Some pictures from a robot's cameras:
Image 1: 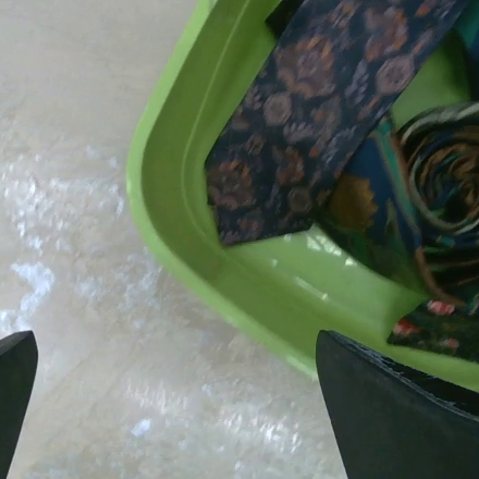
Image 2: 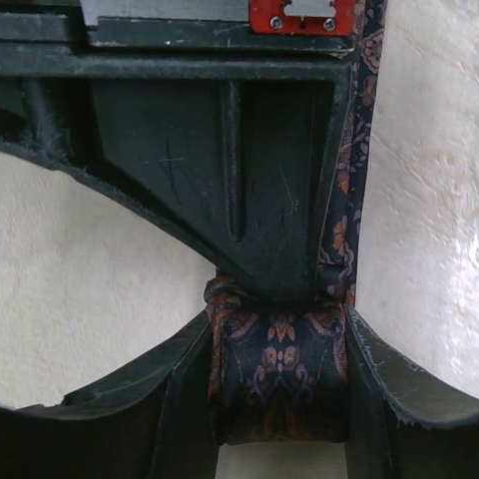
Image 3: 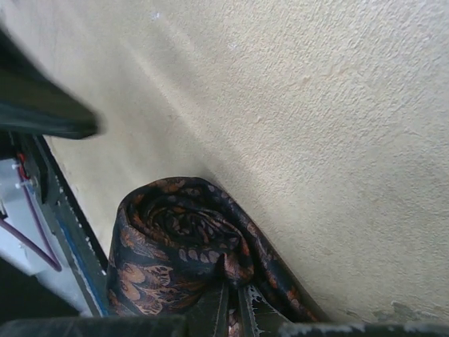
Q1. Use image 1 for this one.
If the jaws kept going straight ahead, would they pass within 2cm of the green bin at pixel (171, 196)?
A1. No.

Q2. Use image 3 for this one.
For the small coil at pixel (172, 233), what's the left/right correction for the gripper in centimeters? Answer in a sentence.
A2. I'd say 2.4cm to the left.

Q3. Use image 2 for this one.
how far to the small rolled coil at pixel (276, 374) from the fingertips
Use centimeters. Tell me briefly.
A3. About 3.6cm from the small rolled coil at pixel (276, 374).

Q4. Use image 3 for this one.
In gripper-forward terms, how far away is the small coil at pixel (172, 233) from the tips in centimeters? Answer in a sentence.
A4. I'd say 0.5cm.

